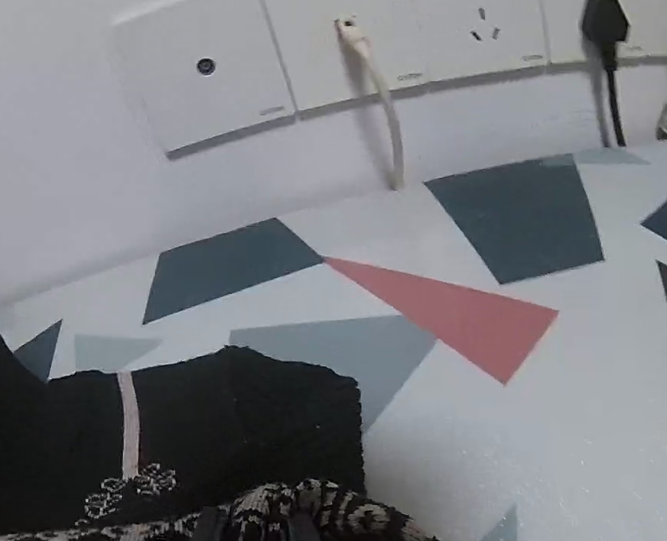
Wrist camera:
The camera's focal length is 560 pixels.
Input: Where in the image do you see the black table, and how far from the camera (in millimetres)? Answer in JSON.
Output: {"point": null, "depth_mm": null}
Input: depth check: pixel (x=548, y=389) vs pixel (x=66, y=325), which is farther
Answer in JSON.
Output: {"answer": "pixel (x=66, y=325)"}
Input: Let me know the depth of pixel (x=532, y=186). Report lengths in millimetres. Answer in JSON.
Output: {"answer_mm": 350}
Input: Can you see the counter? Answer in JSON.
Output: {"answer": true}
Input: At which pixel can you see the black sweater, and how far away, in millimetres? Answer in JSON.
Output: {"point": [100, 435], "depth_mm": 237}
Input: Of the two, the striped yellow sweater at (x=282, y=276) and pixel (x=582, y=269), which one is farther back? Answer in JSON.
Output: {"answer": null}
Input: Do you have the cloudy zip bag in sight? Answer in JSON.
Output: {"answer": false}
